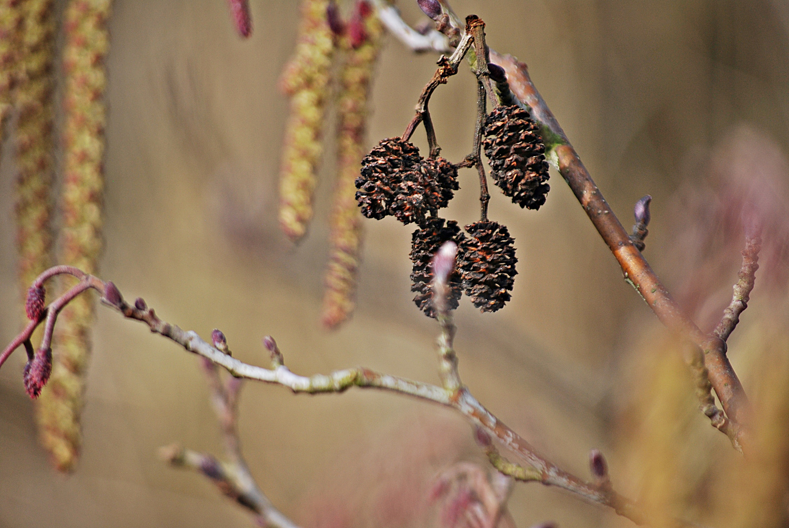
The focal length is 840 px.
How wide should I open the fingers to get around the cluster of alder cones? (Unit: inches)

1.1 in or so.

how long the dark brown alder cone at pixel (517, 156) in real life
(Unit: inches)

It's about 0.7 in long.

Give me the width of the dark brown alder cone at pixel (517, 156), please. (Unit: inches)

The dark brown alder cone at pixel (517, 156): about 0.3 in.

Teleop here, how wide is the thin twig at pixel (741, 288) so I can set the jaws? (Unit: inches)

Just about 0.1 in.

